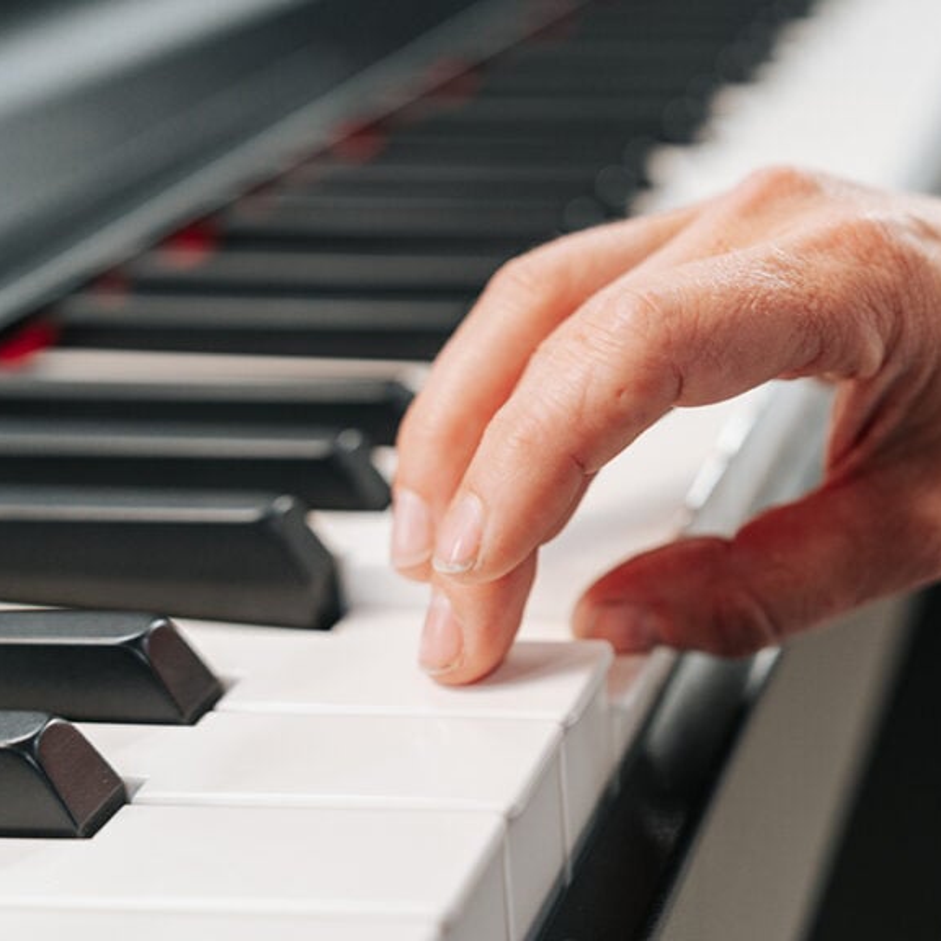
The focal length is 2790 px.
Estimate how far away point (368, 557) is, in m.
0.389
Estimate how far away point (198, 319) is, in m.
0.492
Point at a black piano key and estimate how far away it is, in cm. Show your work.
Pixel: (258, 325)
Opposite edges: (54, 316), (451, 329)
Size in pixels = sqrt((451 - 54)^2 + (329 - 316)^2) = 397 px
Physical size: about 7.0 cm
Depth = focal length * physical size / size in pixels = 2790 * 7.0 / 397 = 49.2 cm
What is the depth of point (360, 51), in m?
0.659
